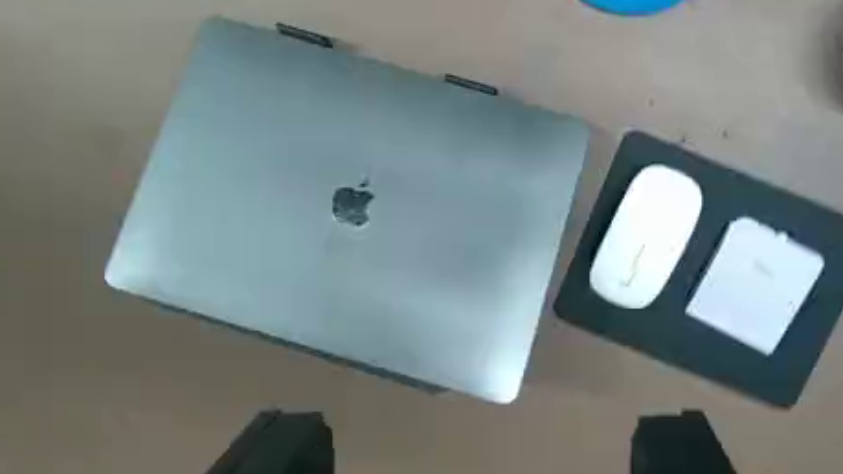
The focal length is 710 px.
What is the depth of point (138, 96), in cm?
58.0
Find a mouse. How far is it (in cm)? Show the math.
Position in the image: (643, 236)
Opposite edges: (613, 304), (680, 171)
Size in pixels = √((680 - 613)² + (304 - 171)²) = 149 px
Real size ≈ 11.4 cm
Distance from the camera = focal length × real size / size in pixels = 710 × 11.4 / 149 = 54.3 cm
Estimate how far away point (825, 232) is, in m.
0.539
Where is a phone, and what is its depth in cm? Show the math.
Position in the image: (752, 283)
Opposite edges: (730, 334), (782, 233)
Size in pixels = √((782 - 730)² + (334 - 233)²) = 114 px
Real size ≈ 8.7 cm
Distance from the camera = focal length × real size / size in pixels = 710 × 8.7 / 114 = 54.2 cm
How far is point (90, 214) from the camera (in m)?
0.602
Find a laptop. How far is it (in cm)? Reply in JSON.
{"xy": [349, 217], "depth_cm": 51.1}
